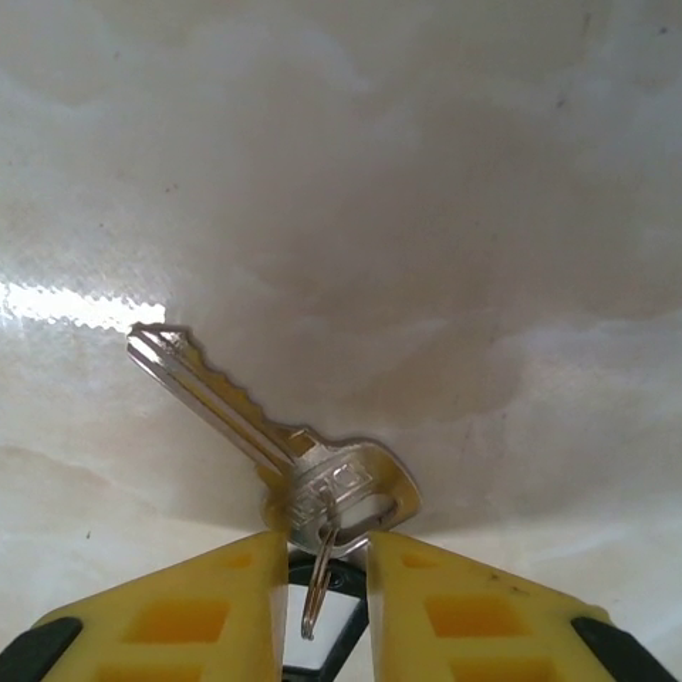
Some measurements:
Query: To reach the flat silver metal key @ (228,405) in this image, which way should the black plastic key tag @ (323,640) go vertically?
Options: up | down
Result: up
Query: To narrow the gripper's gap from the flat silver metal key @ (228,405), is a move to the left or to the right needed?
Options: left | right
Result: left
